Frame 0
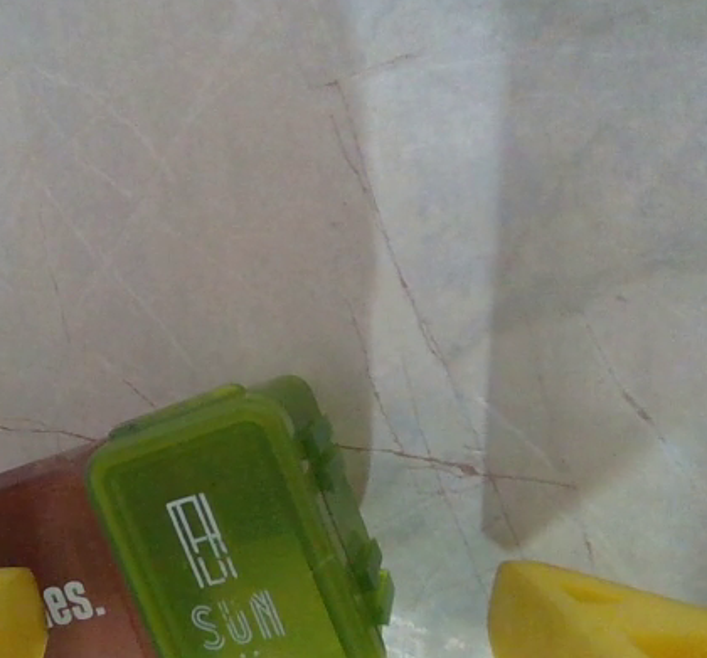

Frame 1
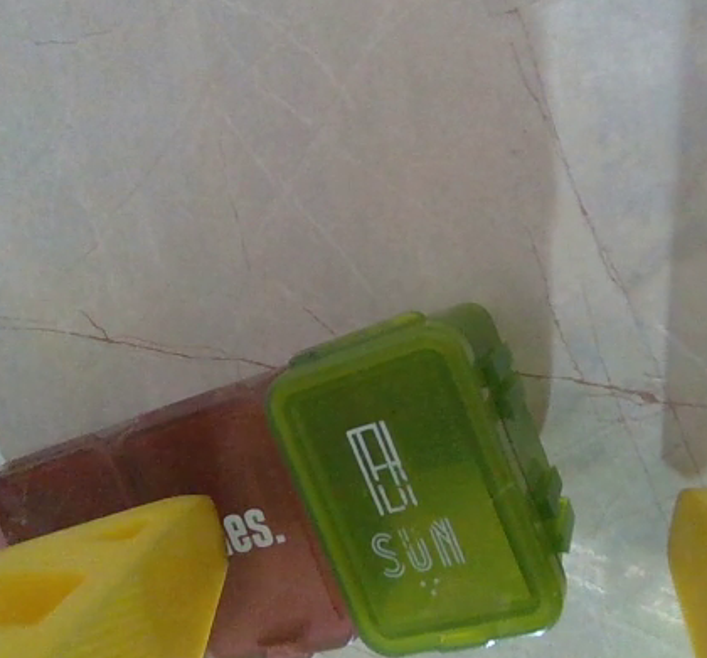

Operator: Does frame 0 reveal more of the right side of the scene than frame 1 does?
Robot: yes
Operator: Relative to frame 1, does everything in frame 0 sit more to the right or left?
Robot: left
